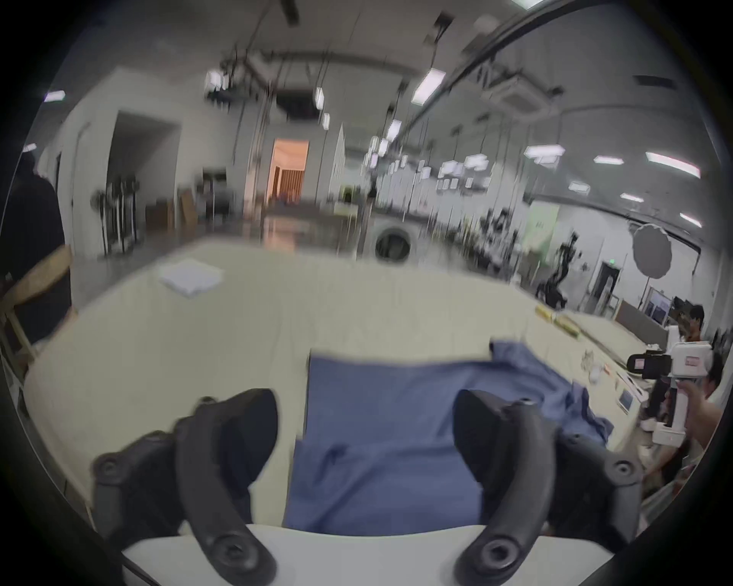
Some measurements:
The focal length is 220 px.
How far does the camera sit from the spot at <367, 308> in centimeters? 64.5 cm
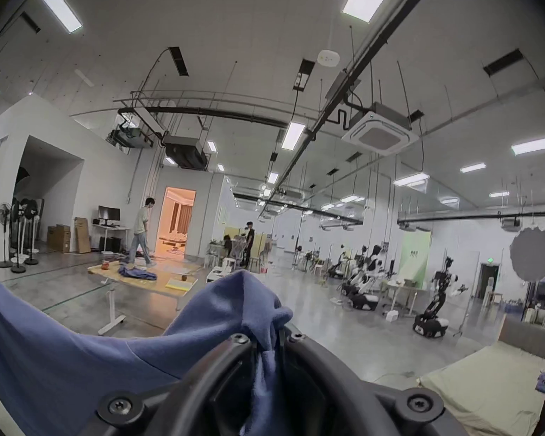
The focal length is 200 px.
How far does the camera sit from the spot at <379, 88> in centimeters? 384.2 cm
